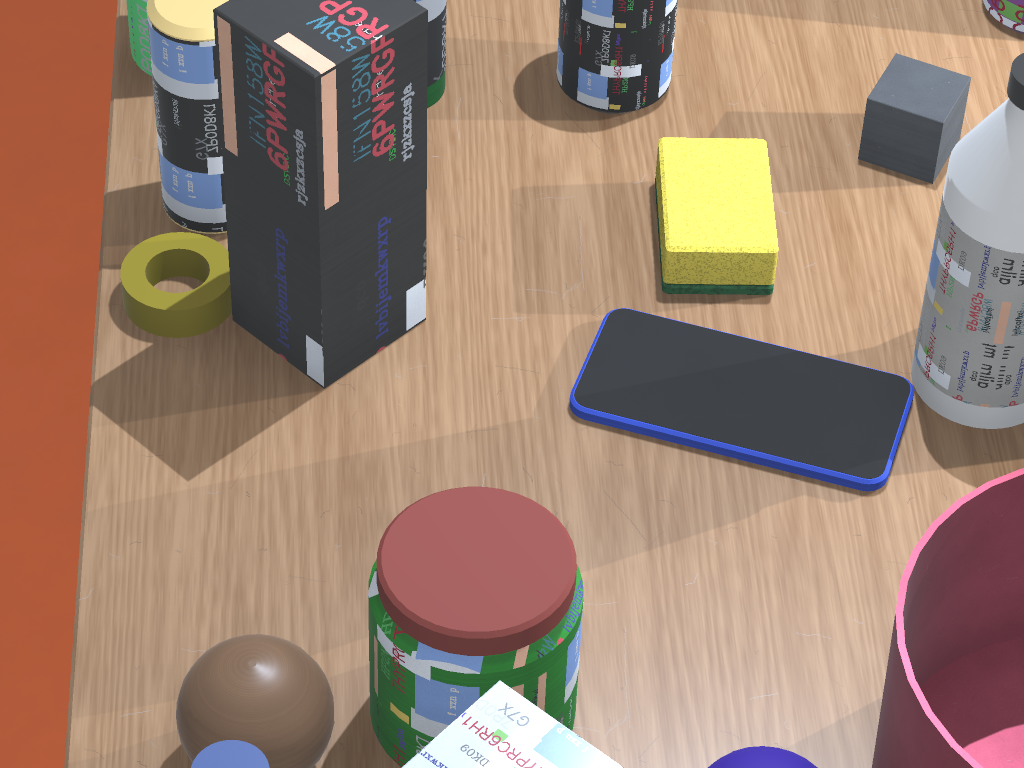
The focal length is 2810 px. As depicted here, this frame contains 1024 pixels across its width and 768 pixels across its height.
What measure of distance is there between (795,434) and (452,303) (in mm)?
190

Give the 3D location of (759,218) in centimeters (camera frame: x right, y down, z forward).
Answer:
(12.5, -8.3, 141.2)

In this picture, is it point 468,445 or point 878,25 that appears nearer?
point 468,445

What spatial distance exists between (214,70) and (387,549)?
12.37 inches

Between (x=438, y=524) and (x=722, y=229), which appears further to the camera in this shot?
(x=722, y=229)

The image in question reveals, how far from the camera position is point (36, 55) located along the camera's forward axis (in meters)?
2.555

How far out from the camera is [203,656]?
117.7cm

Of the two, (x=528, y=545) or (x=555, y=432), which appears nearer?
(x=528, y=545)

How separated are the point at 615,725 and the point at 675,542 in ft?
0.364

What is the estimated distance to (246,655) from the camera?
1.164 metres

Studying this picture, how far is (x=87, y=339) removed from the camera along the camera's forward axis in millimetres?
2302

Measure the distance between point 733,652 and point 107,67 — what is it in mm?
1430

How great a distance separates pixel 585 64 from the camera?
1.490m

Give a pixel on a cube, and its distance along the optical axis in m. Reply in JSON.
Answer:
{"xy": [914, 118], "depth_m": 1.458}

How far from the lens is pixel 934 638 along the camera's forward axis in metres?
1.224

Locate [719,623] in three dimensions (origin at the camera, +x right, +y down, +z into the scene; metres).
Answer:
(0.094, 0.108, 1.269)

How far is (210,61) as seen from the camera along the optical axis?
53.33 inches

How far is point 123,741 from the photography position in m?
1.214
